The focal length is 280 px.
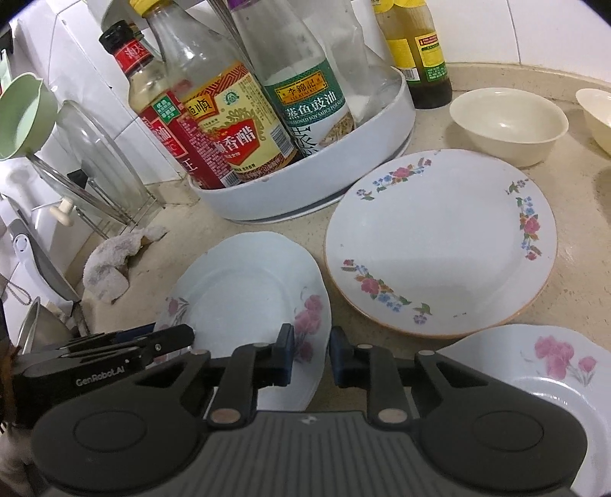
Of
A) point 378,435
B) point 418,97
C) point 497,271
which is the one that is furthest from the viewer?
point 418,97

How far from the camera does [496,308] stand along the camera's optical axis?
134 mm

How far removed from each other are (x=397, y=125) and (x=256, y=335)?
222 mm

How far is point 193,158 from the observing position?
250 mm

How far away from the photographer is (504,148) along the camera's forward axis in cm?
17.0

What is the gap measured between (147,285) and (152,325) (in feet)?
0.47

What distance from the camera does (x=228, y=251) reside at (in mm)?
211

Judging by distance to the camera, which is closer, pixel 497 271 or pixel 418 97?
pixel 497 271

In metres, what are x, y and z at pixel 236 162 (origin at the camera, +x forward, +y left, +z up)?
(0.234, 0.063, 0.090)

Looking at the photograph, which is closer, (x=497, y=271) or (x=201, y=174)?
(x=497, y=271)

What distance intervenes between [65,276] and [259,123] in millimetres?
607

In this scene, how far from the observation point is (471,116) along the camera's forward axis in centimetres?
21.5

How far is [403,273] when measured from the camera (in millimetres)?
183

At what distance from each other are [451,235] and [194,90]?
221mm

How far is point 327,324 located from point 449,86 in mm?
343

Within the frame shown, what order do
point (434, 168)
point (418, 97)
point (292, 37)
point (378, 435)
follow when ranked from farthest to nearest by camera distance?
point (418, 97)
point (434, 168)
point (292, 37)
point (378, 435)

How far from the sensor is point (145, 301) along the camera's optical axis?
318 millimetres

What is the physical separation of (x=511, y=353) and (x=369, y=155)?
0.637ft

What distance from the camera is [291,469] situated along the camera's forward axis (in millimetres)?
41

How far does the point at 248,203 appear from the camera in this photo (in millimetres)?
260

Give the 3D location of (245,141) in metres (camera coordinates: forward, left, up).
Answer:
(0.217, 0.052, 0.102)

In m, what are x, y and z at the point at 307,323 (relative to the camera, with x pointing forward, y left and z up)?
(0.152, 0.000, -0.032)

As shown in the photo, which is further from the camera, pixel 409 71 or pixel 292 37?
pixel 409 71
